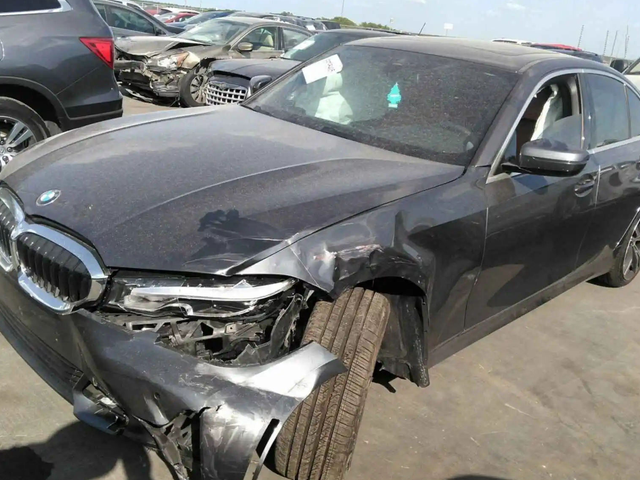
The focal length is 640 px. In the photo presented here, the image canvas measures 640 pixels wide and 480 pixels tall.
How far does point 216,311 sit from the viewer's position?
203 centimetres

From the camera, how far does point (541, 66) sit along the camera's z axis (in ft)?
11.3

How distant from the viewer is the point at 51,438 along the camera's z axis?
8.40ft

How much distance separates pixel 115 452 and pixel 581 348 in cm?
281

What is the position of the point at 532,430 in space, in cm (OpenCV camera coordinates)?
(102, 91, 310)

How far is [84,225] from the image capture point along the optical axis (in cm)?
220

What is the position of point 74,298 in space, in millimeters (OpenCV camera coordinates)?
(-825, 196, 2134)

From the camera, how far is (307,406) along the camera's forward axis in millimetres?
2297

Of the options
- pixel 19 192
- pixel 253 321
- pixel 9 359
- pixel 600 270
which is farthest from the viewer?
pixel 600 270

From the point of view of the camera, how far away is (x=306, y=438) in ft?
7.72

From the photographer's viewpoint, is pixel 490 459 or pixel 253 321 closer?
pixel 253 321

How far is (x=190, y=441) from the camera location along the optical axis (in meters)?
1.99

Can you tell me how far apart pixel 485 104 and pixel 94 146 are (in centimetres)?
187

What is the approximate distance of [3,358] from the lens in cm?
303

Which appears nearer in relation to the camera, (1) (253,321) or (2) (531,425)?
(1) (253,321)

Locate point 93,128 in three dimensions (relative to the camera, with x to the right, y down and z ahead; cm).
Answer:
(-118, -58, 330)

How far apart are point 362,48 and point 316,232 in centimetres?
208

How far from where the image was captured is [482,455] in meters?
2.87

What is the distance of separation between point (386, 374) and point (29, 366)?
65.9 inches

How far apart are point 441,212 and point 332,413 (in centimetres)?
91

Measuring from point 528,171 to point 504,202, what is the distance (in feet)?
0.59

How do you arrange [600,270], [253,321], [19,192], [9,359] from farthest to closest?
[600,270] > [9,359] > [19,192] > [253,321]
